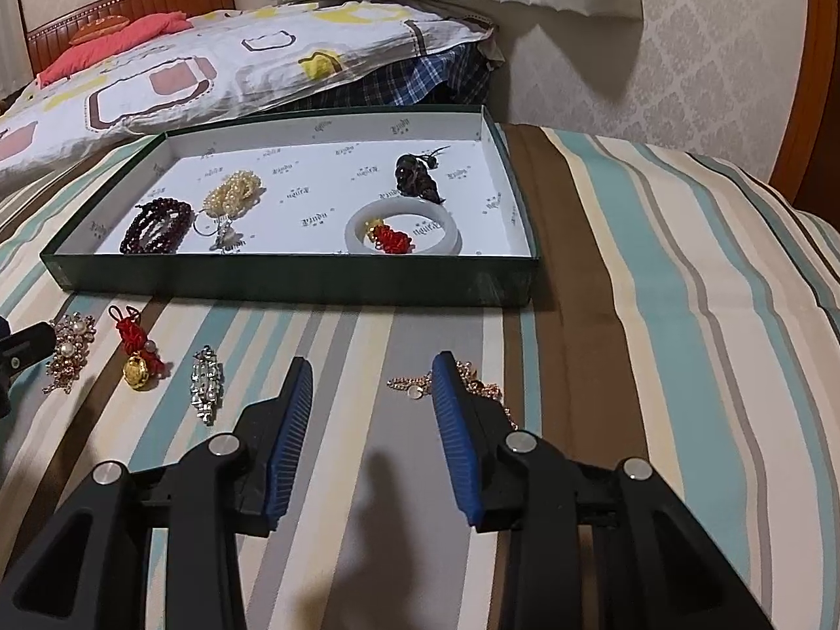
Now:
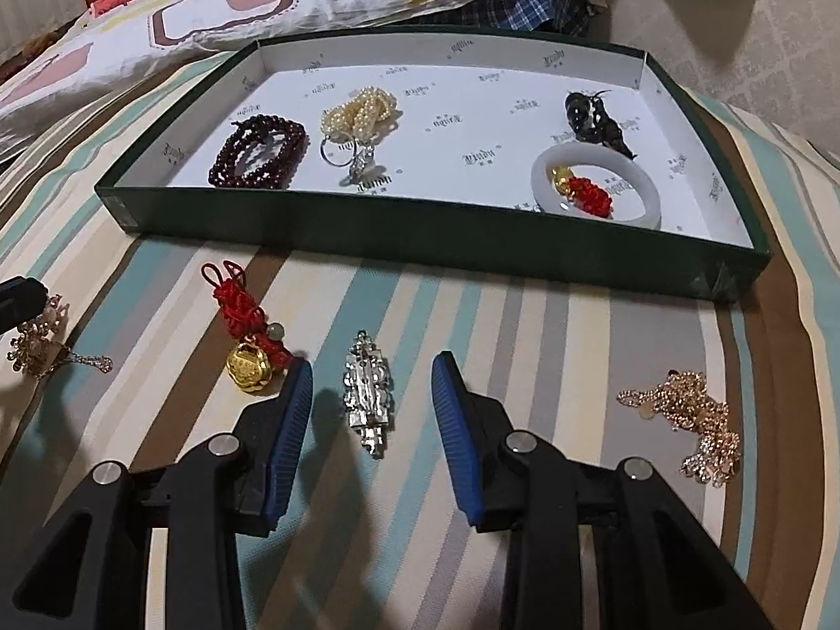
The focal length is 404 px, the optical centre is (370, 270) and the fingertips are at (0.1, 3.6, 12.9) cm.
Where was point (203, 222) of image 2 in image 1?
[116, 280]
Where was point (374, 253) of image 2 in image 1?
[226, 296]
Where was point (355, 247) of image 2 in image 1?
[213, 292]
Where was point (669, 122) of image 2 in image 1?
[494, 166]
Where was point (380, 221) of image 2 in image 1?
[230, 272]
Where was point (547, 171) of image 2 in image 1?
[359, 224]
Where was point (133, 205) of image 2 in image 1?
[68, 269]
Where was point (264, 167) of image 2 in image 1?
[158, 239]
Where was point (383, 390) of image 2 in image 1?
[215, 381]
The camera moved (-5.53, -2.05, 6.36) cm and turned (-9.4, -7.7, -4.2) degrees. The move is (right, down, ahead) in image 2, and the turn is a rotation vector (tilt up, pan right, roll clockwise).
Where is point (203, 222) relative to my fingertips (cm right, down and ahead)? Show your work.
Match in image 1: (116, 280)
Lens distortion: too large to triangulate
Depth by eye ≈ 17.6 cm
Right of the camera ≈ -7.8 cm
Down from the camera ≈ -2.2 cm
Offset = (right, down, depth) - fingertips = (-7.8, -2.2, 17.6) - (0.1, 3.6, 12.9) = (-7.9, -5.8, 4.7) cm
Between the fingers? no
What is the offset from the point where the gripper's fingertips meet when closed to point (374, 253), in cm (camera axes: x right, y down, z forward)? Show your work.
Match in image 1: (226, 296)
Lens distortion: too large to triangulate
Depth by eye ≈ 16.3 cm
Right of the camera = (x - centre x) * depth / focal length = (374 - 370) * 16.3 / 404 = 0.2 cm
Down from the camera = (y - centre y) * depth / focal length = (253 - 270) * 16.3 / 404 = -0.7 cm
Offset = (right, down, depth) - fingertips = (0.2, -0.7, 16.3) - (0.1, 3.6, 12.9) = (0.1, -4.3, 3.4) cm
Between the fingers? no
